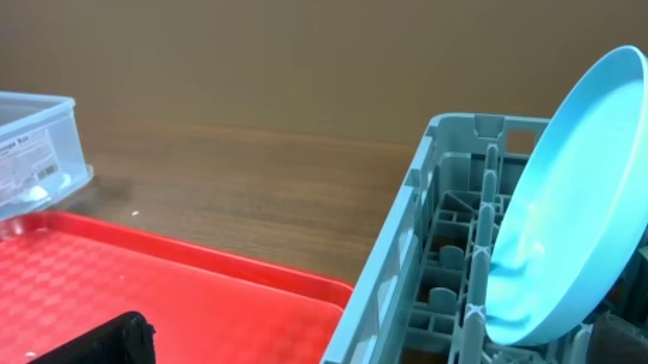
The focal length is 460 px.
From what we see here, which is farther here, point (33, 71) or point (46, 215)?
point (33, 71)

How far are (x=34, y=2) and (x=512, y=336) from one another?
2.872ft

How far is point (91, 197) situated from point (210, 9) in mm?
304

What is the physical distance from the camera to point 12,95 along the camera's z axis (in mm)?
617

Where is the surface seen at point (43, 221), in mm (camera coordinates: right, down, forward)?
(-290, 41, 509)

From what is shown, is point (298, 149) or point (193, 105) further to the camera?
point (193, 105)

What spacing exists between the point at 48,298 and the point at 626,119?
17.82 inches

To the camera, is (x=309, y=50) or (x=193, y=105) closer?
(x=309, y=50)

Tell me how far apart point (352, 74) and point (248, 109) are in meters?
0.183

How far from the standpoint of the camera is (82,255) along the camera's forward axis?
0.461 m

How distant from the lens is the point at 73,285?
0.419 metres

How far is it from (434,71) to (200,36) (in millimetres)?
351

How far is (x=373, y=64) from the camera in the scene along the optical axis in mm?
610

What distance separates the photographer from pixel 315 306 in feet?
1.222

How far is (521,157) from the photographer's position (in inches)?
17.04

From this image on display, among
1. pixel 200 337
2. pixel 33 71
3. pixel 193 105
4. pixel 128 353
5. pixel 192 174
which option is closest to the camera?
pixel 128 353

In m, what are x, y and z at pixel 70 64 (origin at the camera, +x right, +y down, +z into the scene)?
(-0.428, -0.201, 0.819)

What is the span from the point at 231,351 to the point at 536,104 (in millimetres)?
450

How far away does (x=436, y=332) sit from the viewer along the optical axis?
322 millimetres

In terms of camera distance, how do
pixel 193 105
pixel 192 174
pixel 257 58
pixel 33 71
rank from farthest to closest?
pixel 33 71 → pixel 193 105 → pixel 257 58 → pixel 192 174

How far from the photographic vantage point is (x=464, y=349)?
0.774 feet

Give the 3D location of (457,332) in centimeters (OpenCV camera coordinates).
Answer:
(9.1, 10.2, 30.9)

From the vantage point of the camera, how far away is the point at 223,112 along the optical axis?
2.436 ft
